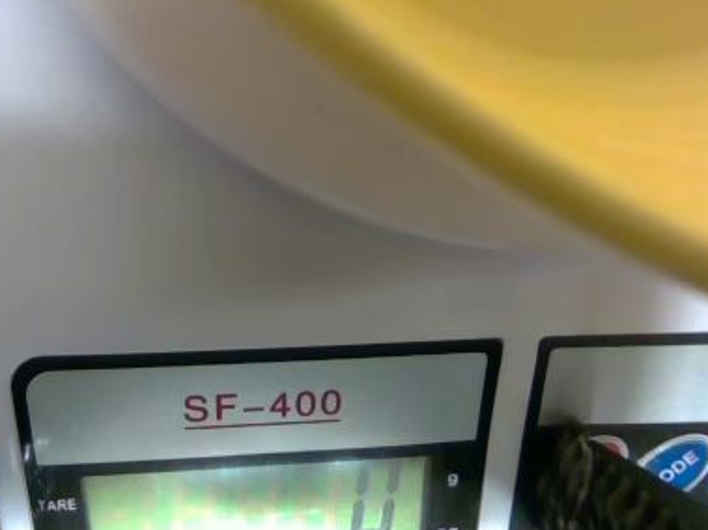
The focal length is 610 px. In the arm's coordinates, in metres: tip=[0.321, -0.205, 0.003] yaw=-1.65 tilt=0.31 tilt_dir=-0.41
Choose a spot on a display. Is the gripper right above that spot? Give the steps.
Display: at (262, 510)
Spot straight below the gripper: (275, 474)
Gap right in the picture ≈ -0.002 m
Gap up in the picture ≈ -0.003 m
Picture right, in the arm's axes = (cos(yaw), sin(yaw)) = (cos(-1.65), sin(-1.65)) = (-0.079, -0.997)
Picture up, in the arm's axes = (-sin(yaw), cos(yaw)) = (0.997, -0.079)
Move = gap right × picture right + gap up × picture up = -0.002 × (-0.079, -0.997) + (-0.003) × (0.997, -0.079) = (-0.003, 0.002) m
Goal = tip + move = (0.321, -0.205) + (-0.003, 0.002) = (0.318, -0.203) m
Length of the move = √((-0.003)² + 0.002²) = 0.004 m
Lined up (within 0.02 m)? 0.004 < 0.02, so yes
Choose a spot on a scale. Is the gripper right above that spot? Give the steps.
Scale: at (258, 362)
Spot straight below the gripper: (275, 474)
Gap right in the picture ≈ -0.003 m
Gap up in the picture ≈ 0.022 m
Picture right, in the arm's axes = (cos(yaw), sin(yaw)) = (cos(-1.65), sin(-1.65)) = (-0.079, -0.997)
Picture up, in the arm's axes = (-sin(yaw), cos(yaw)) = (0.997, -0.079)
Move = gap right × picture right + gap up × picture up = -0.003 × (-0.079, -0.997) + 0.022 × (0.997, -0.079) = (0.022, 0.001) m
Goal = tip + move = (0.321, -0.205) + (0.022, 0.001) = (0.343, -0.204) m
Length of the move = √(0.022² + 0.001²) = 0.022 m
Lined up (within 0.02 m)? 0.022 ≥ 0.02, so no
